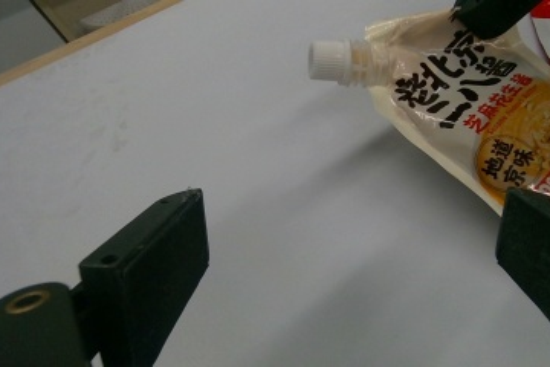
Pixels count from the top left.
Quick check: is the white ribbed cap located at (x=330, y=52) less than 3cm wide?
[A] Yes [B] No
[A]
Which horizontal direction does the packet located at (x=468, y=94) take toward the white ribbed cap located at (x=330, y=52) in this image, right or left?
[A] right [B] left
[B]
